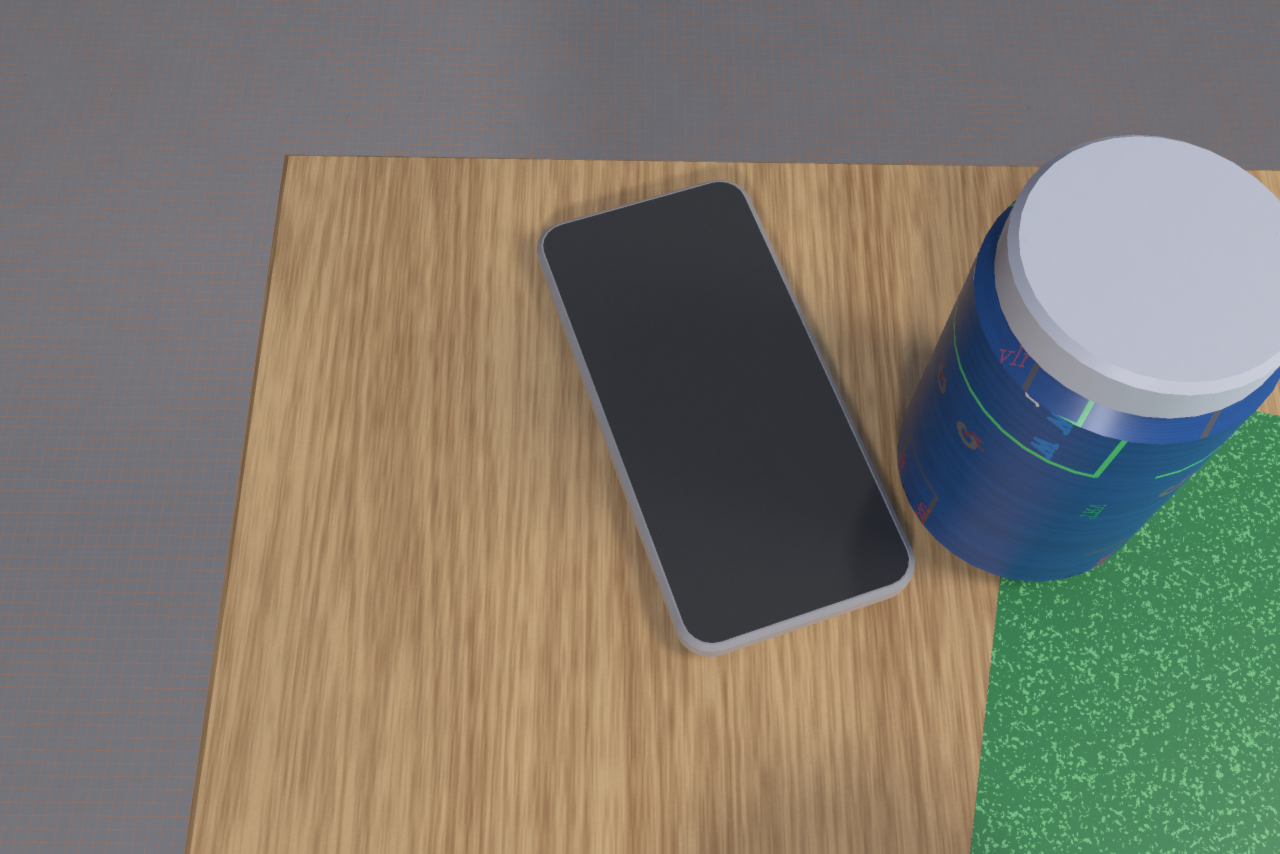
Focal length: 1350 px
Q: Estimate the camera's range to the phone at pixel column 721, row 419.
a. 16 in b. 9 in
A: a
Q: Please report the distance between the lens and the surface at column 1245, row 447.
a. 29 in b. 16 in
A: b
Q: Between the surface at column 679, row 645 and the surface at column 1003, row 407, how far is it?
a. 2 in b. 5 in c. 21 in d. 10 in
A: b
